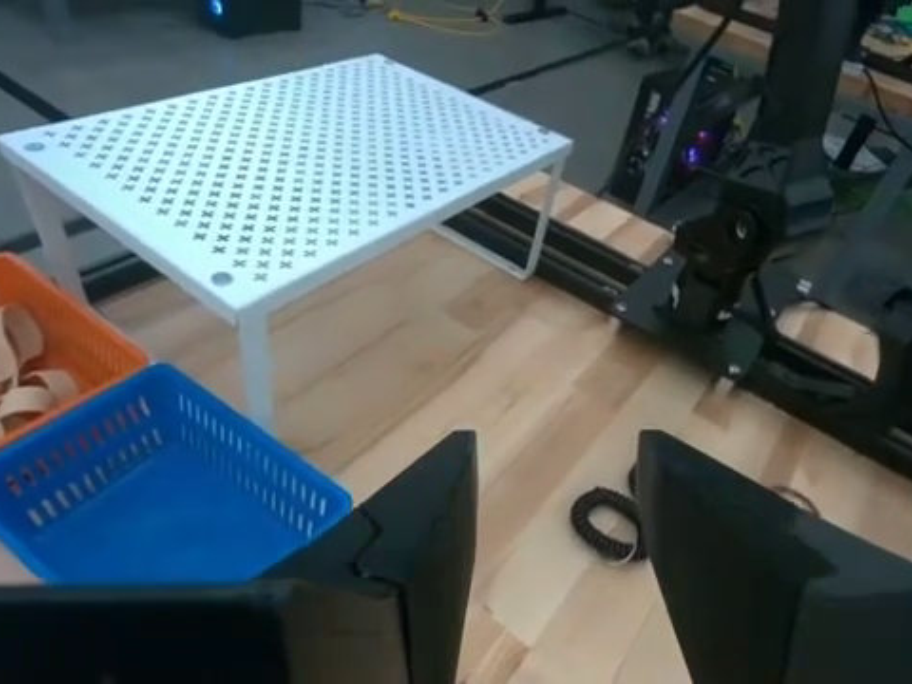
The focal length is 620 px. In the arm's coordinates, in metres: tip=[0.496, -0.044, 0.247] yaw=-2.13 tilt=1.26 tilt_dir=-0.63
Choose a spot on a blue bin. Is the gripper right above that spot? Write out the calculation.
Blue bin: at (149, 493)
Where the gripper would land: below the picture
Error right in the picture: about -0.176 m
Error up in the picture: about 0.154 m
Picture right, in the arm's axes = (cos(yaw), sin(yaw)) = (cos(-2.13), sin(-2.13)) = (-0.531, -0.848)
Picture up, in the arm's axes = (-sin(yaw), cos(yaw)) = (0.848, -0.531)
Move = error right * picture right + error up * picture up = -0.176 * (-0.531, -0.848) + 0.154 * (0.848, -0.531) = (0.224, 0.067) m
New position = tip + move = (0.496, -0.044) + (0.224, 0.067) = (0.720, 0.023) m
Length of the move = sqrt(0.224^2 + 0.067^2) = 0.234 m
Lined up (within 0.02 m)? 0.234 >= 0.02, so no
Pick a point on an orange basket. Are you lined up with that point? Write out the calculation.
Orange basket: at (90, 350)
Where the gripper would land: below the picture
Error right in the picture: about -0.240 m
Error up in the picture: about 0.229 m
Picture right, in the arm's axes = (cos(yaw), sin(yaw)) = (cos(-2.13), sin(-2.13)) = (-0.531, -0.848)
Picture up, in the arm's axes = (-sin(yaw), cos(yaw)) = (0.848, -0.531)
Move = error right * picture right + error up * picture up = -0.240 * (-0.531, -0.848) + 0.229 * (0.848, -0.531) = (0.322, 0.082) m
New position = tip + move = (0.496, -0.044) + (0.322, 0.082) = (0.818, 0.038) m
Length of the move = sqrt(0.322^2 + 0.082^2) = 0.332 m
Lined up (within 0.02 m)? 0.332 >= 0.02, so no
